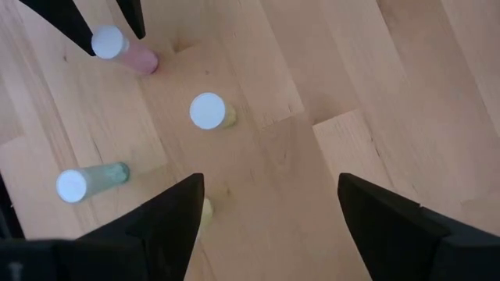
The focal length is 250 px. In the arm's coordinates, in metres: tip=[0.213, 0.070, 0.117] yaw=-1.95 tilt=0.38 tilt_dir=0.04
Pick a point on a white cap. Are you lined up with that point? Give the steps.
White cap: pixel (207, 110)
Going straight down, the gripper lands at: (282, 157)
Offset right in the image ≈ -0.051 m
Offset up in the image ≈ 0.039 m
Image right, in the arm's axes = (cos(yaw), sin(yaw)) = (cos(-1.95), sin(-1.95)) = (-0.370, -0.929)
Image up, in the arm's axes = (-sin(yaw), cos(yaw)) = (0.929, -0.370)
Move = offset right · image right + offset up · image up = -0.051 · (-0.370, -0.929) + 0.039 · (0.929, -0.370) = (0.055, 0.033) m
Goal = tip + move = (0.213, 0.070) + (0.055, 0.033) = (0.268, 0.103) m
Length of the move = √(0.055² + 0.033²) = 0.064 m
Lined up (within 0.02 m)? 0.064 ≥ 0.02, so no
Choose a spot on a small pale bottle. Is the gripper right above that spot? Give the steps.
Small pale bottle: pixel (113, 47)
Going straight down, the gripper lands at: (282, 157)
Offset right in the image ≈ -0.125 m
Offset up in the image ≈ 0.088 m
Image right, in the arm's axes = (cos(yaw), sin(yaw)) = (cos(-1.95), sin(-1.95)) = (-0.370, -0.929)
Image up, in the arm's axes = (-sin(yaw), cos(yaw)) = (0.929, -0.370)
Move = offset right · image right + offset up · image up = -0.125 · (-0.370, -0.929) + 0.088 · (0.929, -0.370) = (0.128, 0.084) m
Goal = tip + move = (0.213, 0.070) + (0.128, 0.084) = (0.341, 0.154) m
Length of the move = √(0.128² + 0.084²) = 0.153 m
Lined up (within 0.02 m)? 0.153 ≥ 0.02, so no
